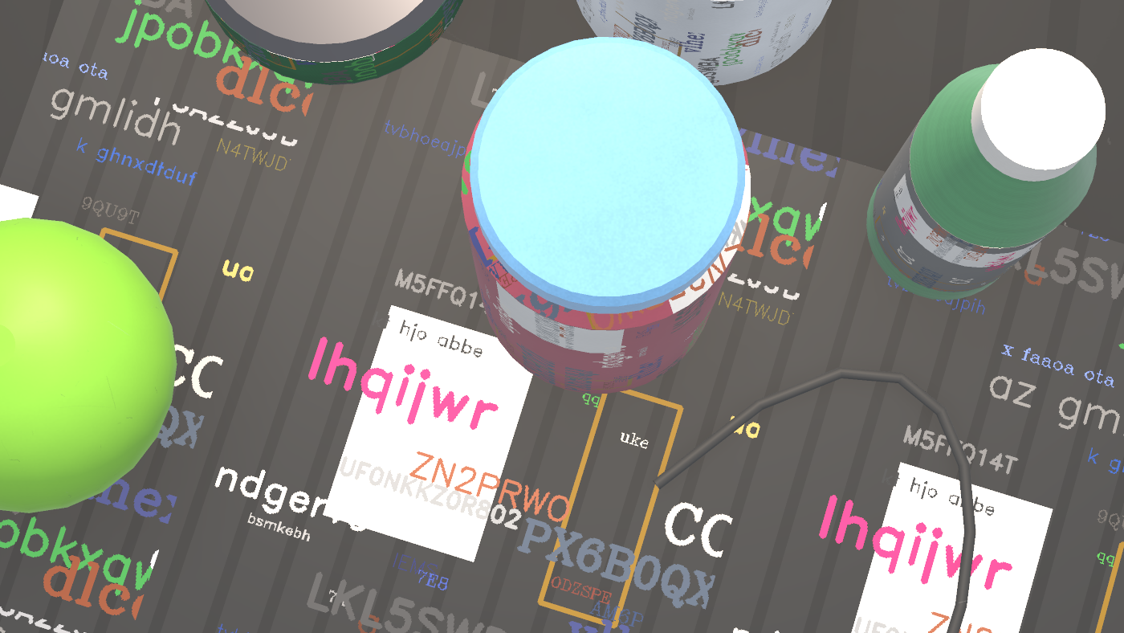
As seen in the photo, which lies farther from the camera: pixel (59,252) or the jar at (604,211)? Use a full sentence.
Comparing the jar at (604,211) and pixel (59,252), the more distant object is pixel (59,252).

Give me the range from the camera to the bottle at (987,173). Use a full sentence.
The range from the camera to the bottle at (987,173) is 55.4 centimetres.

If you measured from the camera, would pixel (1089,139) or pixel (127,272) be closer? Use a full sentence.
Between pixel (1089,139) and pixel (127,272), the one that comes first in depth is pixel (1089,139).

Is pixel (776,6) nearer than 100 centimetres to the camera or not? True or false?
True

